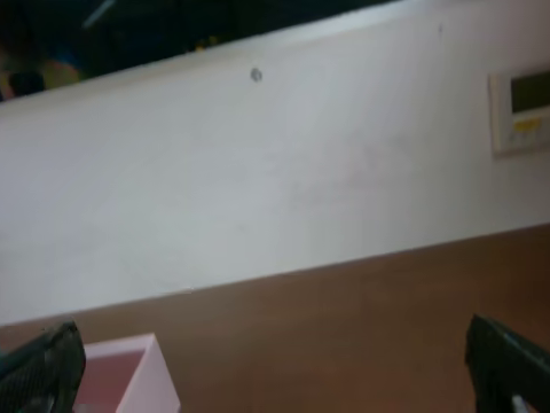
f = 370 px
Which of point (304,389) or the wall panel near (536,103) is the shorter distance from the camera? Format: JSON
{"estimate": "point (304,389)"}
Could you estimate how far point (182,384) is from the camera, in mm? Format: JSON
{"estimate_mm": 436}
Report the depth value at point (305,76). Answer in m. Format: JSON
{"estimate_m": 0.573}
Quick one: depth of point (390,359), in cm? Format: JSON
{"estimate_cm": 40.8}
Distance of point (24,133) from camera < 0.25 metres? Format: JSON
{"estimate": false}
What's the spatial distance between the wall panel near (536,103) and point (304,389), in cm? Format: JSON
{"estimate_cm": 53.4}
